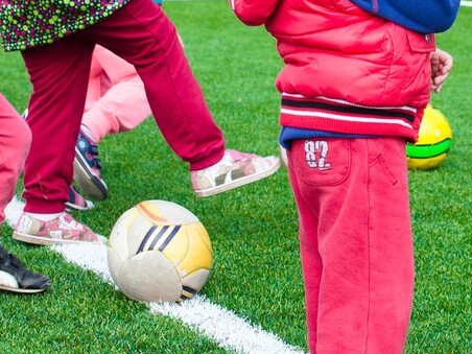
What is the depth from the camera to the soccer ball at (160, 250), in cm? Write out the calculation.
Opposite edges: (107, 250), (212, 250)
Real span parallel to the image plane ~ 30.6 cm
Span in pixels = 212 - 107 = 105 px
Focal length ~ 1280 px
Depth = focal length * real span / span in pixels = 1280 * 30.6 / 105 = 373.0 cm
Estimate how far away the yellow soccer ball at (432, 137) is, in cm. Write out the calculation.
Opposite edges: (440, 111), (411, 169)
Real span parallel to the image plane ~ 27.6 cm
Span in pixels = sqrt((440 - 411)**2 + (169 - 111)**2) = 65 px
Depth = focal length * real span / span in pixels = 1280 * 27.6 / 65 = 543.5 cm
